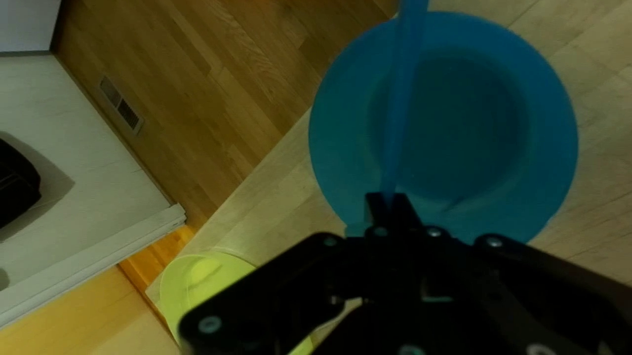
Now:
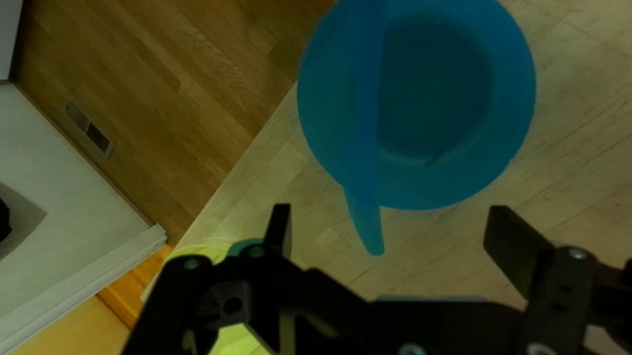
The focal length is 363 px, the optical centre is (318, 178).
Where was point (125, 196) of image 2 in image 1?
[150, 173]
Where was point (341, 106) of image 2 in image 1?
[358, 137]
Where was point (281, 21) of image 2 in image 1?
[315, 13]
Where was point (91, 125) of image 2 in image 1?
[122, 101]
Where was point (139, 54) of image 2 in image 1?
[174, 36]
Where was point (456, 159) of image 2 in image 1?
[477, 209]
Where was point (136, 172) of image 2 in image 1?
[162, 151]
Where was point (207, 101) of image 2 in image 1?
[235, 88]
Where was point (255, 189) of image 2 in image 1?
[263, 206]
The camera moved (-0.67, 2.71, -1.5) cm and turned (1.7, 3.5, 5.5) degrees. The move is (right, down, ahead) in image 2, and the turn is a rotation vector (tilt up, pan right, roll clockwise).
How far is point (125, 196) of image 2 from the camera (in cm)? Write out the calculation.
In image 1: (150, 173)
Lens distortion: small
Without the rotation = (150, 173) rotated by (-1.7, -3.5, -5.5) degrees = (123, 201)
Disparity in y = 201 - 196 = 5 px, too small to triangulate
Depth by eye ≈ 184.2 cm
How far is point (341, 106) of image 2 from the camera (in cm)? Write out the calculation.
In image 1: (358, 137)
Lens distortion: small
Without the rotation = (358, 137) rotated by (-1.7, -3.5, -5.5) degrees = (332, 145)
Disparity in y = 145 - 106 = 39 px
Pixels from centre = 145 - 178 = -33 px
Depth = (focal length × move down - pixels from centre × move ahead) / disparity = (363 × 2.71 - (-33) × (-1.5)) / 39 = (983.73 - 49.5) / 39 = 934.23 / 39 = 24.0 cm
